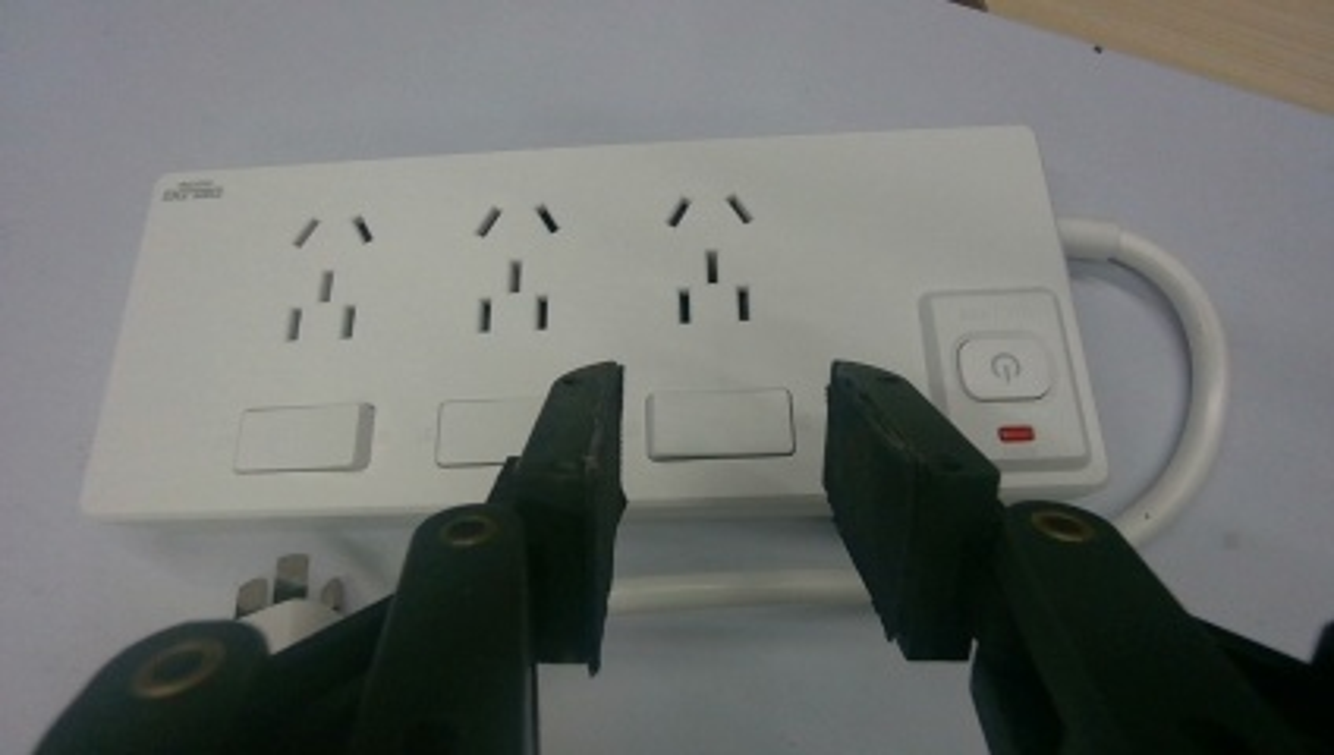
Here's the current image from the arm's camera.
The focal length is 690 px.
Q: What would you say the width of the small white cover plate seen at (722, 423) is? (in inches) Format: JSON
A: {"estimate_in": 0.5}
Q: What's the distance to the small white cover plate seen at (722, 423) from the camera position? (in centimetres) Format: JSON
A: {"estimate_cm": 13.9}
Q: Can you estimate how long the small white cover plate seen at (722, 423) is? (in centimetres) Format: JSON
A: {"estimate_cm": 2.9}
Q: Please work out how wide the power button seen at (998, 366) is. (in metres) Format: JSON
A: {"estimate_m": 0.012}
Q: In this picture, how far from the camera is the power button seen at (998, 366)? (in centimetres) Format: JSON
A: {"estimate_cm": 13.7}
